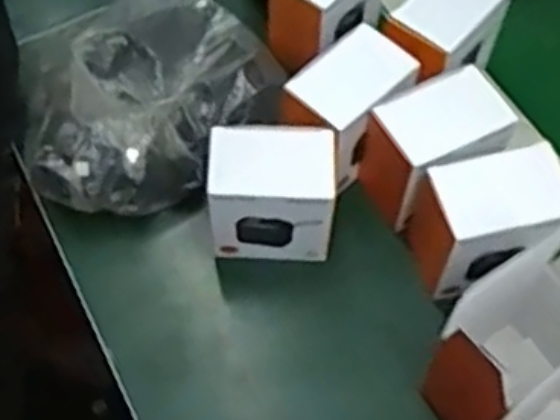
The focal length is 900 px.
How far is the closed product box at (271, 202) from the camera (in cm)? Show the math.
Edges: (271, 126), (271, 261)
True size ≈ 11.2 cm
Size in pixels = 261 - 126 = 135 px
Depth = focal length * true size / size in pixels = 900 * 11.2 / 135 = 74.7 cm
